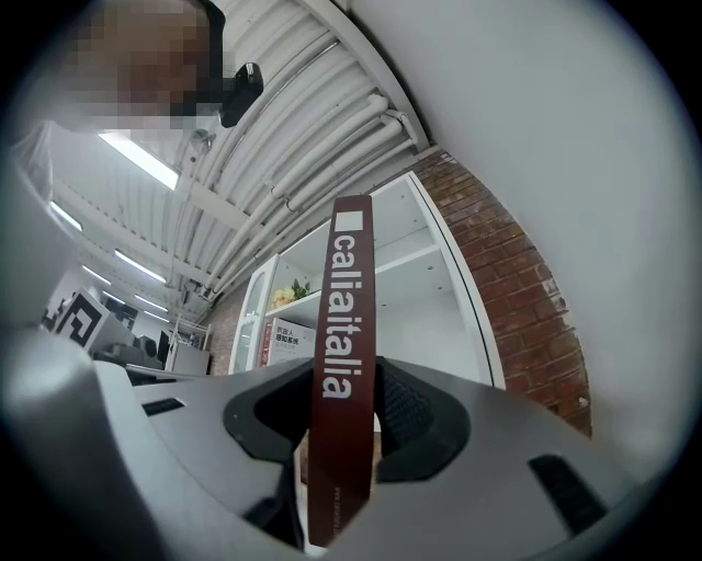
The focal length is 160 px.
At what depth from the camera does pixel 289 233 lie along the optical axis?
59.09 inches

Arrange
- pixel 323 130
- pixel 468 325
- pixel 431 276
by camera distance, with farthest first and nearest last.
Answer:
pixel 323 130 > pixel 431 276 > pixel 468 325

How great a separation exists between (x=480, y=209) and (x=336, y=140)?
34.31 inches

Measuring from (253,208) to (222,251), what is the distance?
3.675 ft

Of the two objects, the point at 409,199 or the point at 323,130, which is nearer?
the point at 409,199

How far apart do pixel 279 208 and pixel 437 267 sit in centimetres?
146.6

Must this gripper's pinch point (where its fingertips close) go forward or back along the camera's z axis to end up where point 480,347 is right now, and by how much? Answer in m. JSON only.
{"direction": "forward", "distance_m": 0.094}

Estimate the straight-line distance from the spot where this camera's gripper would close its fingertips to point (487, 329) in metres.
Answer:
0.237

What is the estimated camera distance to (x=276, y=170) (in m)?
1.295

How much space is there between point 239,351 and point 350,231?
0.829 meters

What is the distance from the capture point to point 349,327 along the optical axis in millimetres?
97

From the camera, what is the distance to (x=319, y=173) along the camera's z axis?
3.724 feet

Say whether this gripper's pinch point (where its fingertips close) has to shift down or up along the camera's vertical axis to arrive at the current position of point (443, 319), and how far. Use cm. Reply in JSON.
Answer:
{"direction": "down", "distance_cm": 7.2}

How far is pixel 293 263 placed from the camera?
851 millimetres

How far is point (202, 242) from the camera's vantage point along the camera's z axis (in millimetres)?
1996

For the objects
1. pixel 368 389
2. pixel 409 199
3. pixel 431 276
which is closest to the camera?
pixel 368 389

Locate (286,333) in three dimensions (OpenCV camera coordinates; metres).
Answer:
(-0.223, 0.192, 0.535)

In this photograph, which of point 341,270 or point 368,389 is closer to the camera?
point 368,389

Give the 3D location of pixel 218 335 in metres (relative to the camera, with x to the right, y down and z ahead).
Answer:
(-2.069, 0.899, 2.102)

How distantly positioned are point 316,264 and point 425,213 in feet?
2.024

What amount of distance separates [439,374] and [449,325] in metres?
0.449

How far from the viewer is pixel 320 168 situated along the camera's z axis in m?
1.109

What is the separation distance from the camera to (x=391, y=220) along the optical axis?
2.002 ft

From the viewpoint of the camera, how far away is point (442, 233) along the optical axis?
1.056 feet

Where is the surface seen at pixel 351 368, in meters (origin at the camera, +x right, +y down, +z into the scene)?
(0.000, 0.052, 0.089)

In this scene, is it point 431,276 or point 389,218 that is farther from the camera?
point 389,218

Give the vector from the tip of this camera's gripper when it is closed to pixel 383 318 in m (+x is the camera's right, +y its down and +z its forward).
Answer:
(0.122, 0.091, 0.474)
